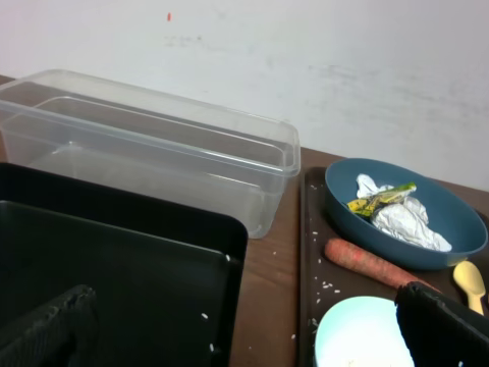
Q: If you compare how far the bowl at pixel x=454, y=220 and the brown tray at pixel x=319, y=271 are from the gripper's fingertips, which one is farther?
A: the bowl
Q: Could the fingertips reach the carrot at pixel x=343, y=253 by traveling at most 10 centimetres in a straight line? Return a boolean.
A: false
